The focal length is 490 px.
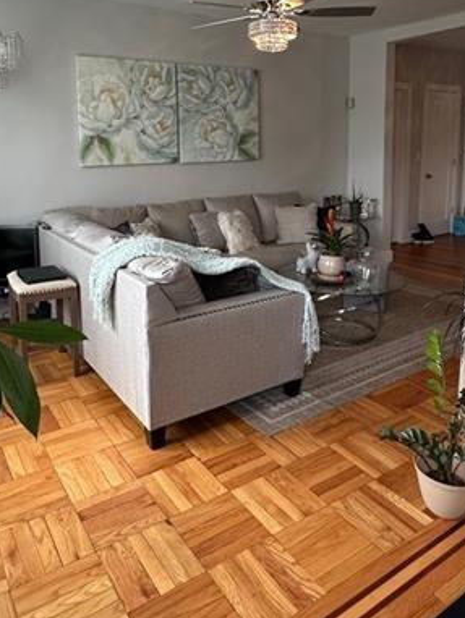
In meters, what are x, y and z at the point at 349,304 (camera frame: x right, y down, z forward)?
(0.87, -0.08, 3.77)

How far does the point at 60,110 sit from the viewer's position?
11.9ft

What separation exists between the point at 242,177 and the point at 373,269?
2.08 m

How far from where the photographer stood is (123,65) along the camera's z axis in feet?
12.4

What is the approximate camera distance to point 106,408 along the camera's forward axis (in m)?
2.65

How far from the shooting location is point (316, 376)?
2878 mm

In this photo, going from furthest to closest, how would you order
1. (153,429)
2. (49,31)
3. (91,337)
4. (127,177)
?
(127,177)
(49,31)
(91,337)
(153,429)

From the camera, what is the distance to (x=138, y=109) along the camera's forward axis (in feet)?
13.0

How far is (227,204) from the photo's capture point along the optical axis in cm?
452

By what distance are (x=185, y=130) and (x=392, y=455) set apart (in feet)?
10.6

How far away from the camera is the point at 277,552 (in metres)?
1.79

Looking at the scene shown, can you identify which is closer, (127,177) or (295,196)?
(127,177)

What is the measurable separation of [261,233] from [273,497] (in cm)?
304

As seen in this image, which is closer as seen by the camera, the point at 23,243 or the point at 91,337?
the point at 91,337

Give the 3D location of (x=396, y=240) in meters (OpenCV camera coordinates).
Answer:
(2.11, -0.95, 6.32)

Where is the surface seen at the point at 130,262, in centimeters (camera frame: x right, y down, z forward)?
(-46, -23, 223)

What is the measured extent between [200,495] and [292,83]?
4320mm

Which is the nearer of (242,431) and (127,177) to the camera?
(242,431)

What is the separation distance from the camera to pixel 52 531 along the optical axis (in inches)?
74.7

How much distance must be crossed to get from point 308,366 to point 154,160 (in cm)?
235

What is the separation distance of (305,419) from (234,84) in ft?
11.0

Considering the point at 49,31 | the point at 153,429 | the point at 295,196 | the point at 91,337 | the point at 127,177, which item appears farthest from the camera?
the point at 295,196

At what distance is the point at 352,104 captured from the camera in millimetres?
5384
